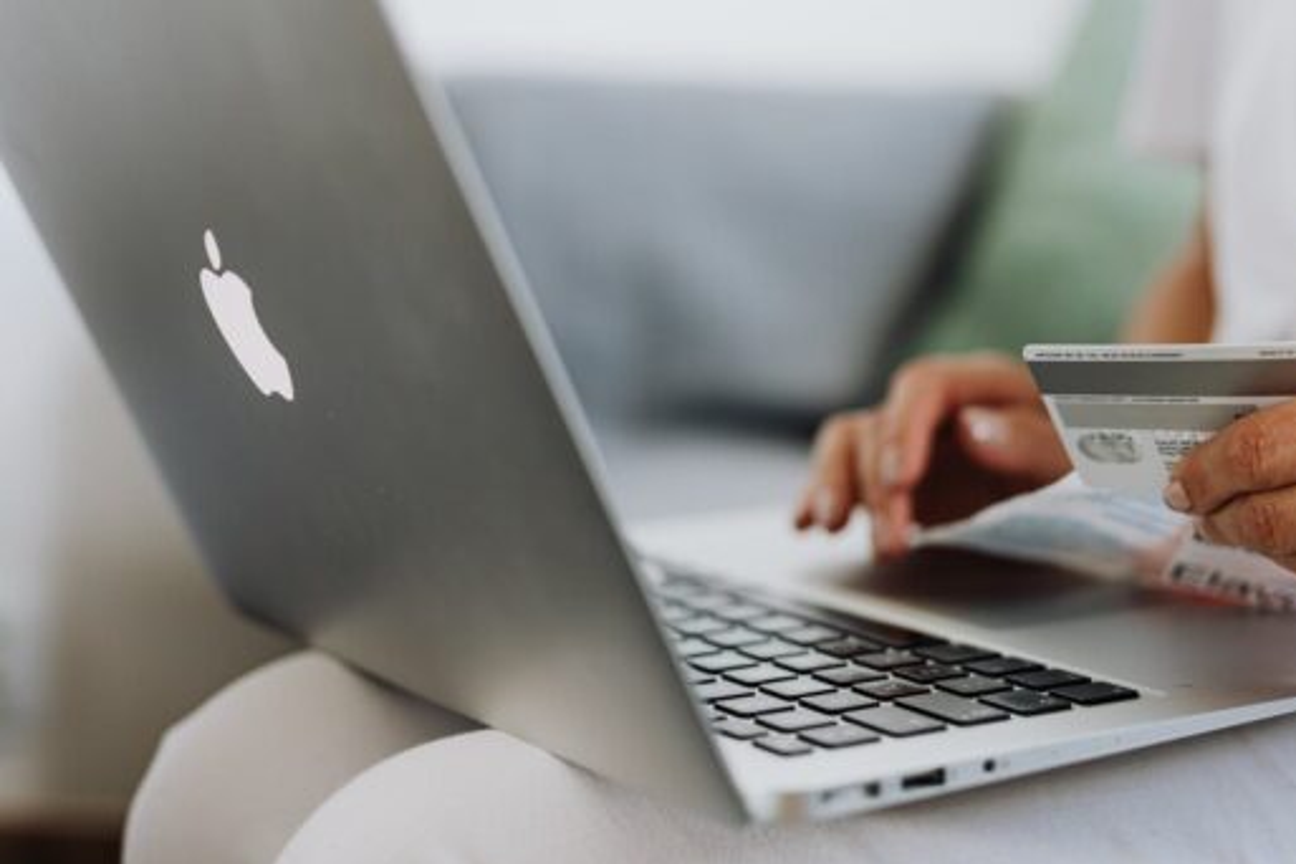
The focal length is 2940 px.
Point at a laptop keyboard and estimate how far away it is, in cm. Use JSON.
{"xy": [845, 673], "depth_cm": 78.3}
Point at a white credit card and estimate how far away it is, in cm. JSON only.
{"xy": [1165, 397], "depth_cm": 75.6}
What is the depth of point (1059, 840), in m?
0.757
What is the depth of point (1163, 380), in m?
0.749
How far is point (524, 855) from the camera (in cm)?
72.7
